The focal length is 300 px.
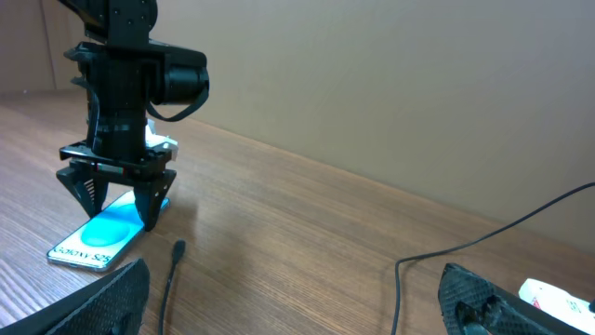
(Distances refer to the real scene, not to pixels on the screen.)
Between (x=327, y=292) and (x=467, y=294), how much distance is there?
277 mm

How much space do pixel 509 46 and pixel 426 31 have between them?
4.98 inches

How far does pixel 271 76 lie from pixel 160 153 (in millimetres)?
366

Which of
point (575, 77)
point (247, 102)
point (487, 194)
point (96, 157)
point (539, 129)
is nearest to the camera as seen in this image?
point (96, 157)

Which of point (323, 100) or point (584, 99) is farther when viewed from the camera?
point (323, 100)

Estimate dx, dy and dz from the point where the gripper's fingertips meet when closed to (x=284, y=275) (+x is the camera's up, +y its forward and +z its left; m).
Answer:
(-0.092, 0.254, 0.012)

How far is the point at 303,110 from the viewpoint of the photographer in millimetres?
653

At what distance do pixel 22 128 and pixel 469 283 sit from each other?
30.93 inches

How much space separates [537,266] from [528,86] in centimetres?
27.4

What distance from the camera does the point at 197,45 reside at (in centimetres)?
72.6

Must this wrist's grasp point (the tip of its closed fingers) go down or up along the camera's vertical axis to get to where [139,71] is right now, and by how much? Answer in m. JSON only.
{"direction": "up", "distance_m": 0.134}

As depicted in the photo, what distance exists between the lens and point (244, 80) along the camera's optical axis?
2.289 ft

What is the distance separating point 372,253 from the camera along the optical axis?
0.411 meters

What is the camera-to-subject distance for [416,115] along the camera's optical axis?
555 mm

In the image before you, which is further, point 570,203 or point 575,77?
point 570,203

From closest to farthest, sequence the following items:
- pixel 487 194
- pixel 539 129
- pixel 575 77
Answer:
pixel 575 77, pixel 539 129, pixel 487 194

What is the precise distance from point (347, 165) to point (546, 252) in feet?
1.197

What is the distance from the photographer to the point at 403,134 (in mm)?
576

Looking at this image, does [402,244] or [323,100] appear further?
[323,100]

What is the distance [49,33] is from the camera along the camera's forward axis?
0.804 meters

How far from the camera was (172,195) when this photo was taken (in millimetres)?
461

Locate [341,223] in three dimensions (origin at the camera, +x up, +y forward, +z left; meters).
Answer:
(-0.088, 0.466, -0.072)

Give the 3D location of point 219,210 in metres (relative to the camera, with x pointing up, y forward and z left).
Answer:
(-0.065, 0.447, 0.111)

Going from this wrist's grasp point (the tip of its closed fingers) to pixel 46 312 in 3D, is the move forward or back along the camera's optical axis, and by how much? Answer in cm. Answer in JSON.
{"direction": "back", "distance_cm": 3.3}

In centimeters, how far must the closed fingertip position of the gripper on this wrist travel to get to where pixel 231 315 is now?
23.3

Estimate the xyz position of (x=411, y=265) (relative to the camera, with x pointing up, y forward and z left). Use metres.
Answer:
(-0.132, 0.399, -0.155)

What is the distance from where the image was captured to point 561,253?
18.91 inches
